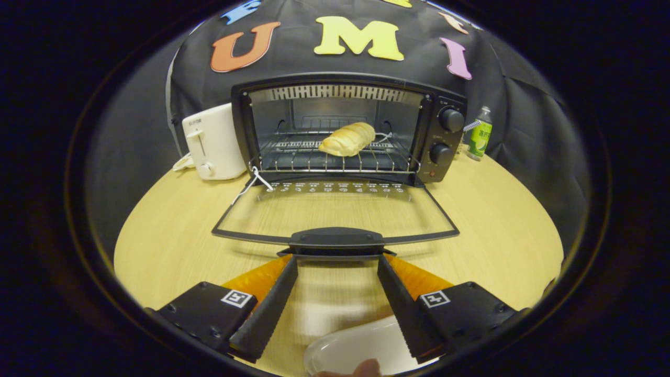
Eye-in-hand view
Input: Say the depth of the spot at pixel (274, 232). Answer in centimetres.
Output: 19.0 cm
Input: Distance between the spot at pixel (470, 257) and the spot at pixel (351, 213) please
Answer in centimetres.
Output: 16.9 cm
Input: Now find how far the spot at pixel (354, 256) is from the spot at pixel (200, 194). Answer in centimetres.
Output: 30.3 cm
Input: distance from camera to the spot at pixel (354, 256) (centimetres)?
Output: 13.4 cm
